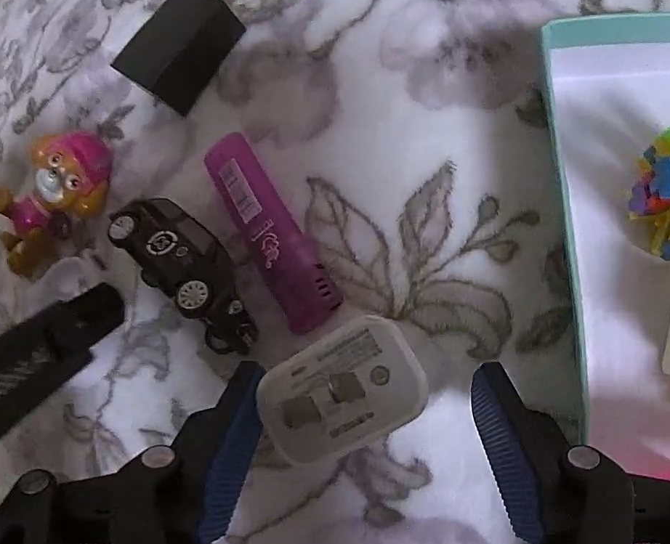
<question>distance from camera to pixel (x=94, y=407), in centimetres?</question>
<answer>It's 18.2 centimetres away.</answer>
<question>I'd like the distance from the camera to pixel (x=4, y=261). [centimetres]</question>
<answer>Close to 23.0 centimetres.</answer>
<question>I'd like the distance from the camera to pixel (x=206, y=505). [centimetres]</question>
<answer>Estimated at 6.8 centimetres.</answer>
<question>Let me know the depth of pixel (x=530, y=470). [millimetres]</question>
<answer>Its depth is about 67 millimetres.</answer>
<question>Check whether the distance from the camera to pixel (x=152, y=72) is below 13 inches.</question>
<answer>Yes</answer>
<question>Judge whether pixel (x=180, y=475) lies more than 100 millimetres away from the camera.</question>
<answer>No</answer>
